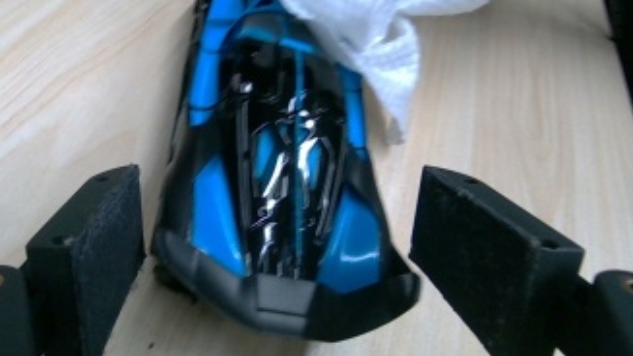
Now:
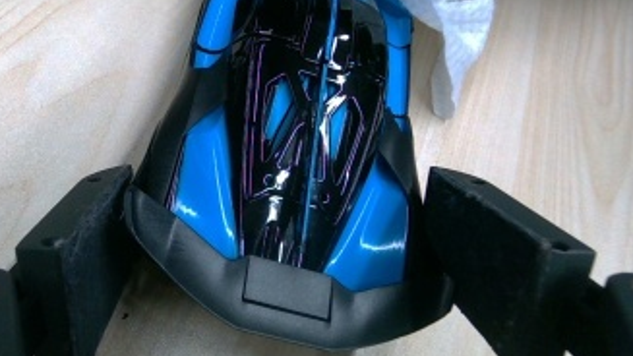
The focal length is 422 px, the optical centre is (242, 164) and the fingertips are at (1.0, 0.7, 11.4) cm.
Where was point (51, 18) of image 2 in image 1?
[67, 88]
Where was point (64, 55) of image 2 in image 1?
[81, 120]
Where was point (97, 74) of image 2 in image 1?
[110, 136]
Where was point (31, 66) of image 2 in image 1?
[53, 131]
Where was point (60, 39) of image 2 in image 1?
[77, 107]
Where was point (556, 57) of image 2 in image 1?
[494, 100]
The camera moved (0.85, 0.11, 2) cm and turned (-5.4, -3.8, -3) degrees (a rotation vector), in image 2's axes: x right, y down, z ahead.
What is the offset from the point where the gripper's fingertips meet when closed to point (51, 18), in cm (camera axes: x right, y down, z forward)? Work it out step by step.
Same point in image 1: (67, 88)
Lens distortion: small
Without the rotation = (67, 88) rotated by (5.4, 3.8, 3) degrees = (101, 40)
Disparity in x = 101 - 51 = 50 px
Pixels from centre = 101 - 242 = -141 px
Depth = (focal length * move right - pixels from centre * move ahead) / disparity = (422 * 0.85 - (-141) * 2) / 50 = (358.7 - (-282)) / 50 = 640.7 / 50 = 12.8 cm
Right of the camera = (x - centre x) * depth / focal length = (51 - 242) * 12.8 / 422 = -5.8 cm
Down from the camera = (y - centre y) * depth / focal length = (18 - 164) * 12.8 / 422 = -4.4 cm
Offset = (right, down, depth) - fingertips = (-5.8, -4.4, 12.8) - (1.0, 0.7, 11.4) = (-6.8, -5.1, 1.4) cm
Would the fingertips close on that exact spot? no
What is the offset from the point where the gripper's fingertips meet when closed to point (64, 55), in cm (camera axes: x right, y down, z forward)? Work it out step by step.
Same point in image 1: (81, 120)
Lens distortion: small
Without the rotation = (81, 120) rotated by (5.4, 3.8, 3) degrees = (114, 73)
Disparity in x = 114 - 64 = 50 px
Pixels from centre = 114 - 242 = -128 px
Depth = (focal length * move right - pixels from centre * move ahead) / disparity = (422 * 0.85 - (-128) * 2) / 50 = (358.7 - (-256)) / 50 = 614.7 / 50 = 12.3 cm
Right of the camera = (x - centre x) * depth / focal length = (64 - 242) * 12.3 / 422 = -5.2 cm
Down from the camera = (y - centre y) * depth / focal length = (55 - 164) * 12.3 / 422 = -3.2 cm
Offset = (right, down, depth) - fingertips = (-5.2, -3.2, 12.3) - (1.0, 0.7, 11.4) = (-6.2, -3.9, 0.9) cm
Would the fingertips close on that exact spot? no
